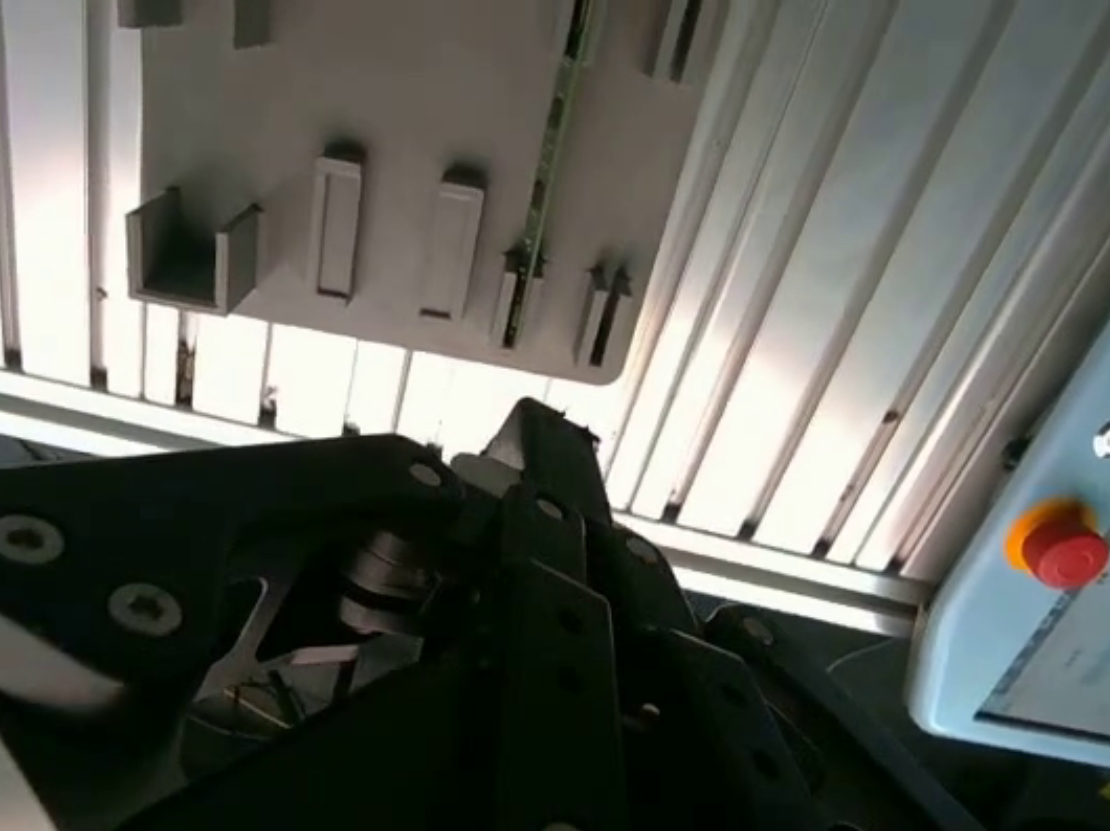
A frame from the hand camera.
Please check if the red button's width goes beyond 70 millimetres. (Y/N)
=> N.
